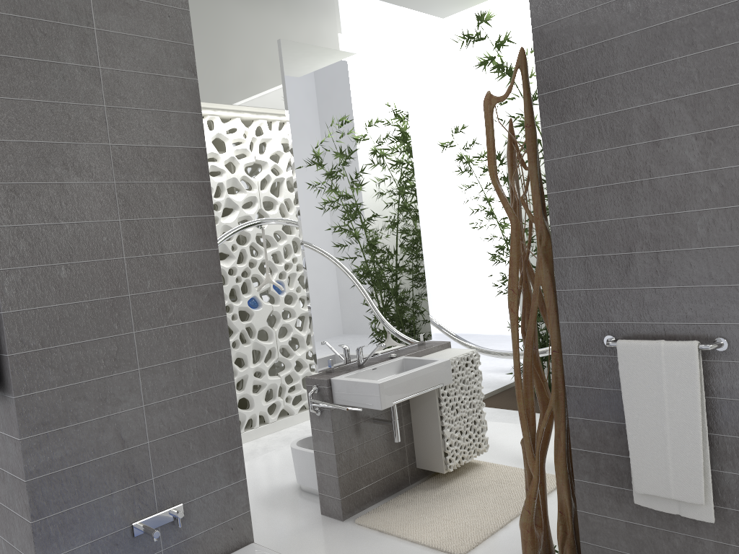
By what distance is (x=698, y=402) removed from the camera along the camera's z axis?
7.30ft

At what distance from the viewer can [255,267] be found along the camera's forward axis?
6.27 meters

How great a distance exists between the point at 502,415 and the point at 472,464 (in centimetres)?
173

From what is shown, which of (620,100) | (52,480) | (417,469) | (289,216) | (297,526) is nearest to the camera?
(52,480)

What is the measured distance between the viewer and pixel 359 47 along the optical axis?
35.2ft

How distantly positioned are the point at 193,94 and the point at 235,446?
1394 millimetres

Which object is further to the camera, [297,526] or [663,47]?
[297,526]

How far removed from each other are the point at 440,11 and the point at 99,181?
512 centimetres

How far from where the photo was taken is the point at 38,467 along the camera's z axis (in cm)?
203

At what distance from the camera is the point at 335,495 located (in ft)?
12.4

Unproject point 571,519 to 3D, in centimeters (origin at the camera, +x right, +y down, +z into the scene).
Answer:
(90, 108, 285)

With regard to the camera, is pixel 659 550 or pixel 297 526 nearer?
pixel 659 550

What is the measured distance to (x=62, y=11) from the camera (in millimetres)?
2144

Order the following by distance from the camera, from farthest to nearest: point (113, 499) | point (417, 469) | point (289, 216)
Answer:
1. point (289, 216)
2. point (417, 469)
3. point (113, 499)

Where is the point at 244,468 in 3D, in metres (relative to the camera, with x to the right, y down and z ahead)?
(-0.51, 0.77, 2.58)

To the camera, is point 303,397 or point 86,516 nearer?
point 86,516

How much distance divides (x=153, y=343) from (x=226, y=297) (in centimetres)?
374

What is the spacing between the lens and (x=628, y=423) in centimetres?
241

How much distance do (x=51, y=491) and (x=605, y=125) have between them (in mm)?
2325

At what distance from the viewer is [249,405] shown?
6.29m

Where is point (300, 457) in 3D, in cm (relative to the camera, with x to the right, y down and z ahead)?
(-46, 120, 425)

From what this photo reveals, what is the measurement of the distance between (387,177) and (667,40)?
2.31m

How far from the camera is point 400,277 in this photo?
4.40 m
